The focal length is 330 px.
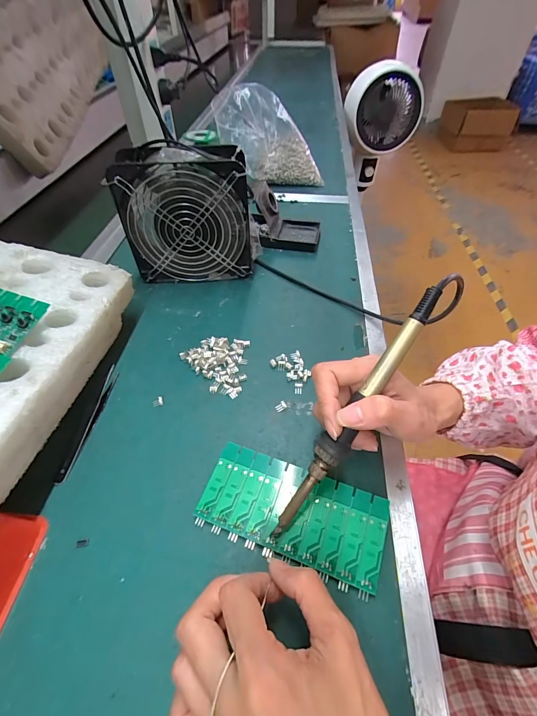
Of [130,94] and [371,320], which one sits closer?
[371,320]

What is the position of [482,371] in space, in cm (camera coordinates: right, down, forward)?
(18.4, 1.1, 28.6)

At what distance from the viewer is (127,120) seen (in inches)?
20.75

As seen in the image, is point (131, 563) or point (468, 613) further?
point (468, 613)

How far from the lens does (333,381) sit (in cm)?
23.1

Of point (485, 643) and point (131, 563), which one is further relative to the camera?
point (485, 643)

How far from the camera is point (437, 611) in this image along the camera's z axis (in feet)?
1.057

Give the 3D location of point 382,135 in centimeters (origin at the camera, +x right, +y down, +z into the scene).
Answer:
(40.5, -79.0, 117.4)

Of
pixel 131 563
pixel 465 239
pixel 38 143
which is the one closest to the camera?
pixel 131 563

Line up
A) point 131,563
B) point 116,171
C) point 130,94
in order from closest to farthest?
1. point 131,563
2. point 116,171
3. point 130,94

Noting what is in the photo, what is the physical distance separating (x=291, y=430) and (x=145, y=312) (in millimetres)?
241

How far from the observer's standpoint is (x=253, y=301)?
1.402 ft

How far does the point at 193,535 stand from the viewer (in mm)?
253

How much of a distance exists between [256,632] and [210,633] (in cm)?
3.0

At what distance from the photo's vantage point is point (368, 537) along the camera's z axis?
0.796 ft

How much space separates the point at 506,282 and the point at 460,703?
1.801 m

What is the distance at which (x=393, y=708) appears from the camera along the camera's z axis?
193 millimetres

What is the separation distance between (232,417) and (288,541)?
4.73 inches

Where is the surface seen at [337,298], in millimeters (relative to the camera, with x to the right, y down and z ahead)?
(89, -77, 426)

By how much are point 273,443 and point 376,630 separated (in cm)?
14.7

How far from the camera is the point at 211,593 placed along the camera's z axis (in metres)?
0.197

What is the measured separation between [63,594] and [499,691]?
34.8 cm

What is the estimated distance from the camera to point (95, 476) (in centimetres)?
28.2
